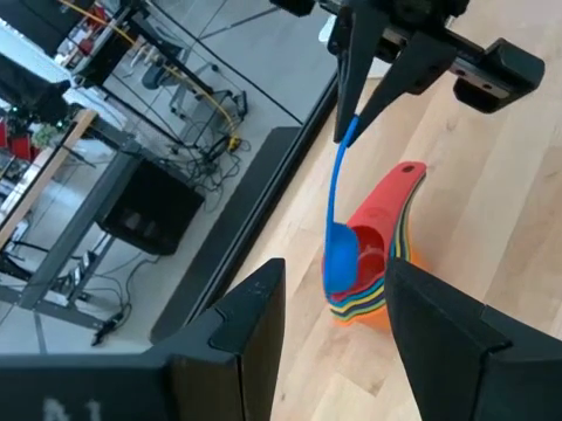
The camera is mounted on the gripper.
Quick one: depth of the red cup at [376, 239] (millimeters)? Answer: 296 mm
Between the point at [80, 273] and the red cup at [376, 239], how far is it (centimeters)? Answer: 286.0 cm
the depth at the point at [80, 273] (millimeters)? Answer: 2711 mm
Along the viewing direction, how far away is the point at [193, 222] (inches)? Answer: 100.8 in
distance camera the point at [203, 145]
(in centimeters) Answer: 302.7 cm
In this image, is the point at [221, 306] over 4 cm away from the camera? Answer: yes
